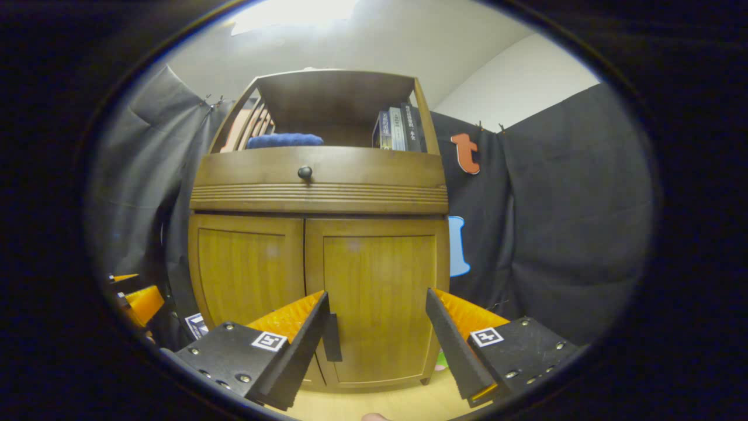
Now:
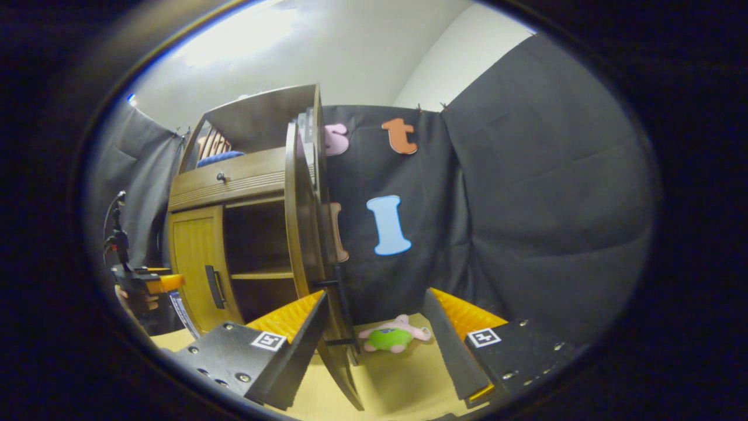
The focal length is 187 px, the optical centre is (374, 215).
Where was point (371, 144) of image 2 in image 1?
hidden
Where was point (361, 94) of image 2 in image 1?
hidden
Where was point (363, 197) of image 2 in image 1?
hidden
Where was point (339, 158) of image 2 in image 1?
hidden
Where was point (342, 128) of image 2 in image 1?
hidden
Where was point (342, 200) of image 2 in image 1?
hidden
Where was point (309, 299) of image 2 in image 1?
on the gripper
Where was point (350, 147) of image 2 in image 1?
hidden
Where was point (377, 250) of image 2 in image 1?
hidden
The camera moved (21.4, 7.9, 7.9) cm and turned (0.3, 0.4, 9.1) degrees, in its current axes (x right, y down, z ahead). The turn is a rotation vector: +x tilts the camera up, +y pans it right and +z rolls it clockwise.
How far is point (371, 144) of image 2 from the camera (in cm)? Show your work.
Same point in image 1: hidden, so can't triangulate
Depth by eye ≈ 93.1 cm
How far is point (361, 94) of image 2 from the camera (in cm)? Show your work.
Same point in image 1: hidden, so can't triangulate
Depth by eye ≈ 186.1 cm
